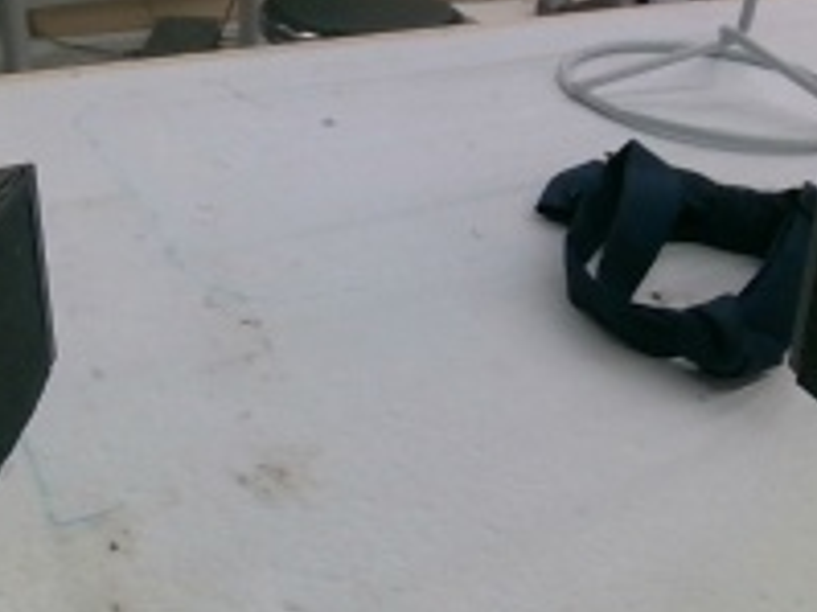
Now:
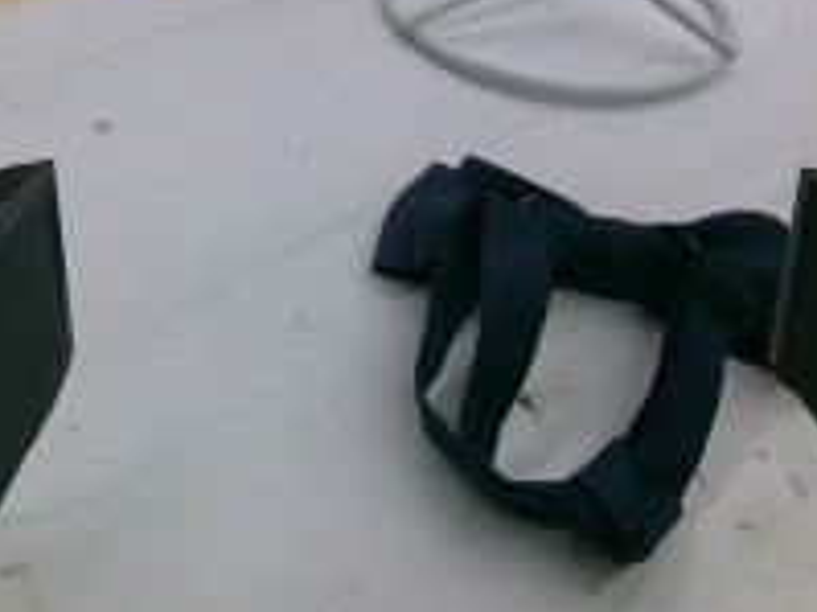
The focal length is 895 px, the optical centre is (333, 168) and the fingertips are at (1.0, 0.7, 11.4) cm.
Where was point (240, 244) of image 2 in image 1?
[430, 190]
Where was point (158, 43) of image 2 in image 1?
[374, 84]
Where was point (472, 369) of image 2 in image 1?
[609, 246]
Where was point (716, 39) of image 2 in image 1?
out of view
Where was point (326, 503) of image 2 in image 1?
[485, 324]
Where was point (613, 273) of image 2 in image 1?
[738, 223]
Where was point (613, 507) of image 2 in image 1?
[723, 323]
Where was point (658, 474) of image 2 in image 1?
[762, 326]
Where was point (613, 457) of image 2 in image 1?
[726, 304]
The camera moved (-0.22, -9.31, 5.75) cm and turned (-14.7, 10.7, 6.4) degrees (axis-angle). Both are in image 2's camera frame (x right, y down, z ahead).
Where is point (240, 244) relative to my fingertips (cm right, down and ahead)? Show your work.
Match in image 1: (430, 190)
Lens distortion: small
Corrected for the turn = (430, 190) rotated by (14.7, -10.7, -6.4) degrees = (251, -45)
Parallax in y = -45 - 244 = -289 px
Pixels from centre = -45 - 168 = -213 px
Depth = (focal length × move down - pixels from centre × move ahead) / parallax = (895 × (-9.31) - (-213) × 5.75) / (-289) = (-8332.45 - (-1224.75)) / (-289) = -7107.7 / (-289) = 24.6 cm
Right of the camera = (x - centre x) × depth / focal length = (240 - 333) × 24.6 / 895 = -2.6 cm
Down from the camera = (y - centre y) × depth / focal length = (244 - 168) × 24.6 / 895 = 2.1 cm
From the fingertips = (right, down, depth) - fingertips = (-2.6, 2.1, 24.6) - (1.0, 0.7, 11.4) = (-3.6, 1.4, 13.2) cm
Would the fingertips close on that exact spot? no
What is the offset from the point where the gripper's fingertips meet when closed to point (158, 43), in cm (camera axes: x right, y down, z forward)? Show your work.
Match in image 1: (374, 84)
Lens distortion: small
Corrected for the turn = (374, 84) rotated by (14.7, -10.7, -6.4) degrees = (179, -156)
Parallax in y = -156 - 43 = -199 px
Pixels from centre = -156 - 168 = -324 px
Depth = (focal length × move down - pixels from centre × move ahead) / parallax = (895 × (-9.31) - (-324) × 5.75) / (-199) = (-8332.45 - (-1863)) / (-199) = -6469.45 / (-199) = 32.5 cm
Right of the camera = (x - centre x) × depth / focal length = (158 - 333) × 32.5 / 895 = -6.4 cm
Down from the camera = (y - centre y) × depth / focal length = (43 - 168) × 32.5 / 895 = -4.5 cm
From the fingertips = (right, down, depth) - fingertips = (-6.4, -4.5, 32.5) - (1.0, 0.7, 11.4) = (-7.4, -5.2, 21.1) cm
Would the fingertips close on that exact spot? no
